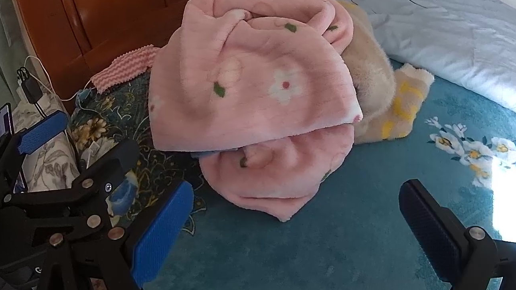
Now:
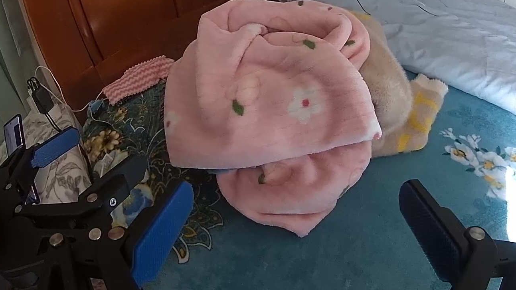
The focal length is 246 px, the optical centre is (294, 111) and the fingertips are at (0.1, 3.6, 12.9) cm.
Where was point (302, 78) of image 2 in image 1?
[283, 60]
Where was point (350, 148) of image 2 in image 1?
[332, 131]
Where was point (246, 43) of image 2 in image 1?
[229, 27]
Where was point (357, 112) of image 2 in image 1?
[337, 94]
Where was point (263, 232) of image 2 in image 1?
[245, 217]
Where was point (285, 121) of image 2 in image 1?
[265, 103]
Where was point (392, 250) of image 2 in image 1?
[375, 236]
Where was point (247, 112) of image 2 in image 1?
[228, 94]
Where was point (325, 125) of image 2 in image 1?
[305, 107]
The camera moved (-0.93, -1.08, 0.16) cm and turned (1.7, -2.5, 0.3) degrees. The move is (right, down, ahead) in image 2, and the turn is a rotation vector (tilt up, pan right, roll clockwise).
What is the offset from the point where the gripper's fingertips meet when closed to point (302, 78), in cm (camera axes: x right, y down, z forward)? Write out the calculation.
In image 1: (283, 60)
Lens distortion: small
With the camera's turn undone = (283, 60) rotated by (-1.7, 2.5, -0.3) degrees = (294, 68)
Disparity in y = 68 − 78 = -10 px
Pixels from centre = 68 − 111 = -43 px
Depth = (focal length × move down − pixels from centre × move ahead) ÷ disparity = (246 × (-1.08) − (-43) × 0.16) ÷ (-10) = (-265.68 − (-6.88)) ÷ (-10) = -258.8 ÷ (-10) = 25.9 cm
Right of the camera = (x − centre x) × depth ÷ focal length = (302 − 294) × 25.9 ÷ 246 = 0.8 cm
Down from the camera = (y − centre y) × depth ÷ focal length = (78 − 111) × 25.9 ÷ 246 = -3.5 cm
Offset = (right, down, depth) − fingertips = (0.8, -3.5, 25.9) − (0.1, 3.6, 12.9) = (0.7, -7.1, 13.0) cm
Is that point where the fingertips would close? no
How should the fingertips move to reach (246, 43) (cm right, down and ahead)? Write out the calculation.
In image 1: (229, 27)
Lens distortion: small
With the camera's turn undone = (229, 27) rotated by (-1.7, 2.5, -0.3) degrees = (241, 36)
Disparity in y = 36 − 43 = -7 px, too small to triangulate
Estimated depth ≈ 28.1 cm
Right of the camera ≈ -5.7 cm
Down from the camera ≈ -8.1 cm
Offset = (right, down, depth) − fingertips = (-5.7, -8.1, 28.1) − (0.1, 3.6, 12.9) = (-5.8, -11.7, 15.2) cm
Is that point where the fingertips would close? no
